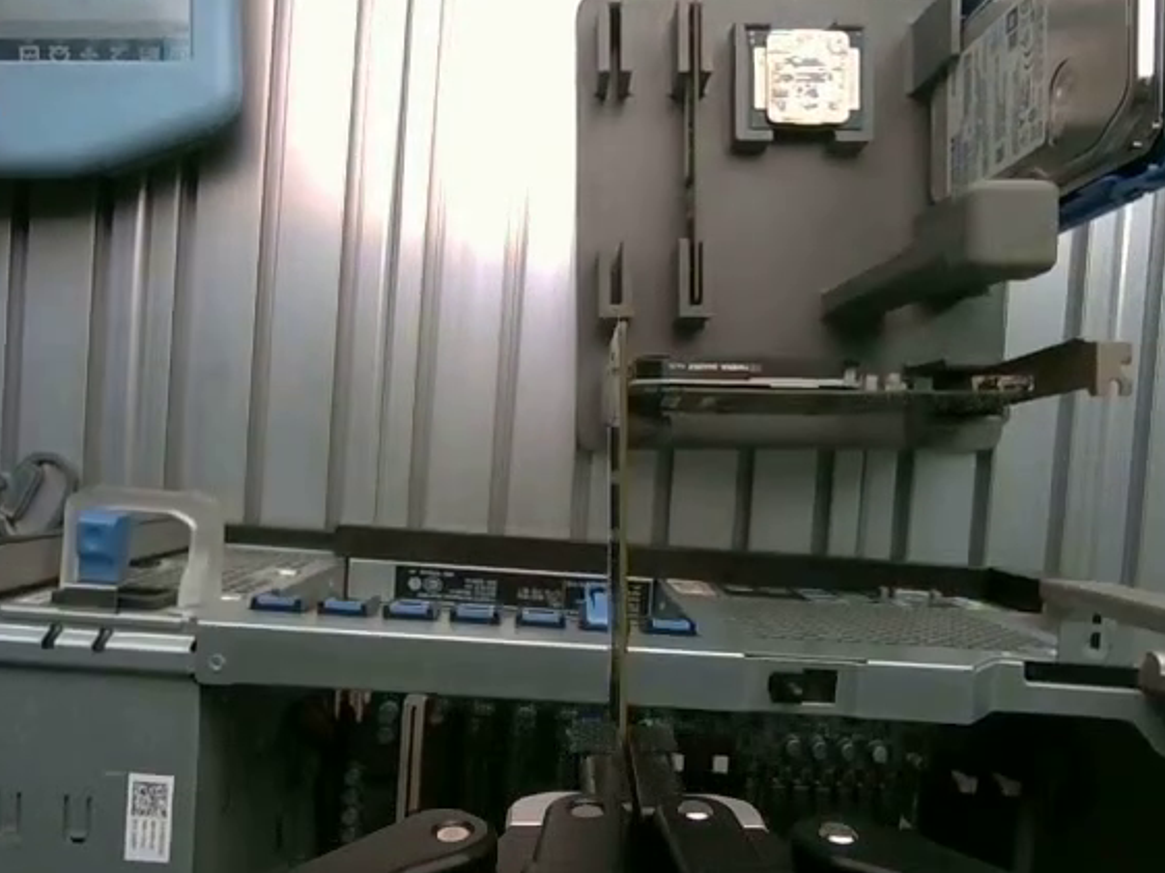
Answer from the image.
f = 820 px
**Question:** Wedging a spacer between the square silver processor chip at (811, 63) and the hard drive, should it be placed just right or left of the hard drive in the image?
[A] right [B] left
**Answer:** [B] left

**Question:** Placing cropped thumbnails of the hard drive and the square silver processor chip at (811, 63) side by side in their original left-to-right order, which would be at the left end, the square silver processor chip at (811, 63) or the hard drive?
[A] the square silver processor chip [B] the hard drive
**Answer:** [A] the square silver processor chip

